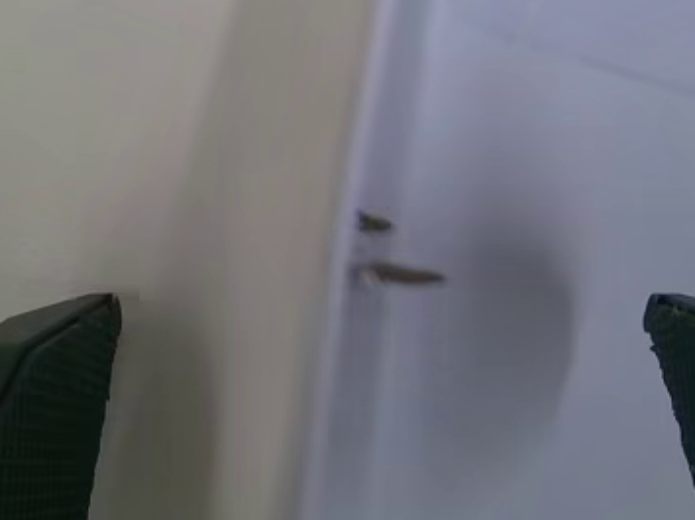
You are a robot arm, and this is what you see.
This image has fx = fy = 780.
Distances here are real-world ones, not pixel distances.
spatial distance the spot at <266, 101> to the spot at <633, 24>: 7 centimetres
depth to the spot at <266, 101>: 12 centimetres
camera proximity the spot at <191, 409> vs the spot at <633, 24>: the spot at <191, 409>
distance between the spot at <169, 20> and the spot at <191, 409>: 6 centimetres
